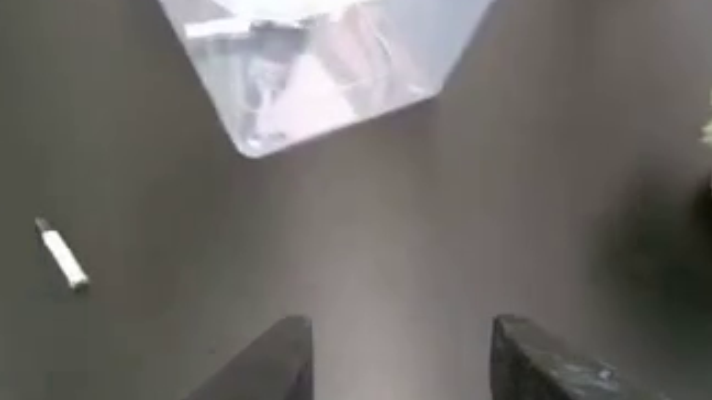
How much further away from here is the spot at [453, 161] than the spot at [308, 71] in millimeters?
Along the optical axis, the spot at [453, 161] lies beyond the spot at [308, 71] by 88 millimetres.
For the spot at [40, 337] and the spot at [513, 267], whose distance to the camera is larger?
Looking at the spot at [40, 337] and the spot at [513, 267], the one further back is the spot at [513, 267].
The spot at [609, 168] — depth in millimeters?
The spot at [609, 168] appears at a camera distance of 478 millimetres.
